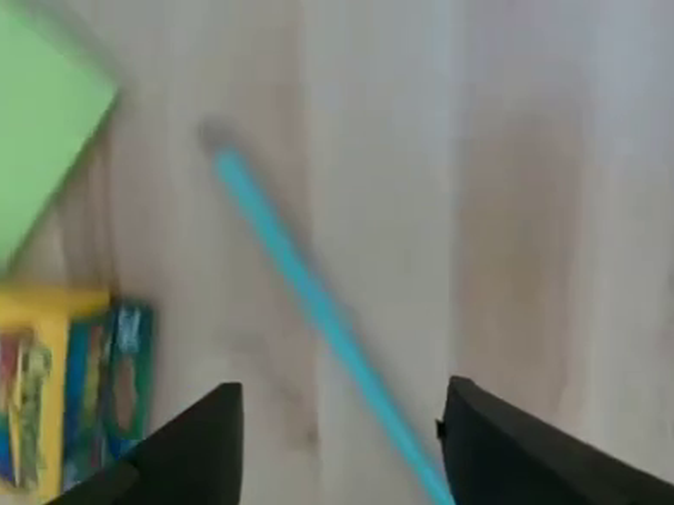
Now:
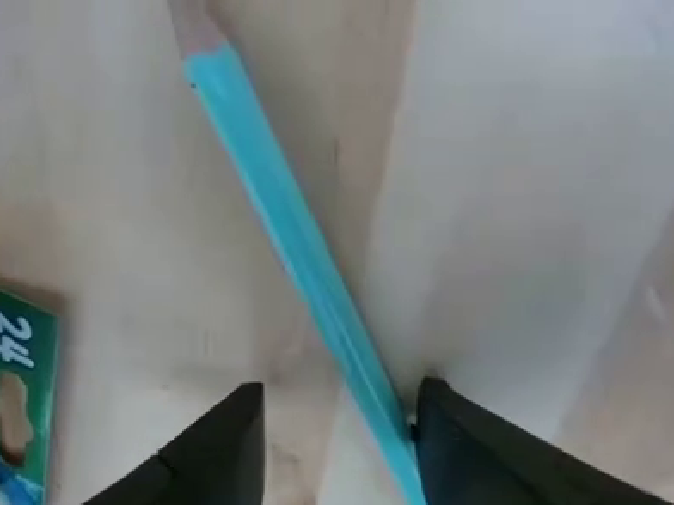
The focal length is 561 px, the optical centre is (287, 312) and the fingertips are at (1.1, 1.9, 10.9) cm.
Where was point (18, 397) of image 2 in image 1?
[129, 373]
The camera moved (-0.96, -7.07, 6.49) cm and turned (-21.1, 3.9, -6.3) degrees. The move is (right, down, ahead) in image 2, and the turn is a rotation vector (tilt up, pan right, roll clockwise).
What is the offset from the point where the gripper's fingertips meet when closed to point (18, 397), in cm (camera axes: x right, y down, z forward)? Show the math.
Same point in image 1: (129, 373)
Lens distortion: small
Corrected for the turn = (129, 373) rotated by (21.1, -3.9, 6.3) degrees = (86, 141)
Shift in y = 141 − 397 = -256 px
Pixels from centre = 141 − 312 = -171 px
Depth = (focal length × move down − pixels from centre × move ahead) ÷ shift = (561 × (-7.07) − (-171) × 6.49) ÷ (-256) = (-3966.27 − (-1109.79)) ÷ (-256) = -2856.48 ÷ (-256) = 11.2 cm
Right of the camera = (x − centre x) × depth ÷ focal length = (18 − 287) × 11.2 ÷ 561 = -5.4 cm
Down from the camera = (y − centre y) × depth ÷ focal length = (397 − 312) × 11.2 ÷ 561 = 1.7 cm
Offset = (right, down, depth) − fingertips = (-5.4, 1.7, 11.2) − (1.1, 1.9, 10.9) = (-6.5, -0.2, 0.3) cm
Would the fingertips close on that exact spot? no
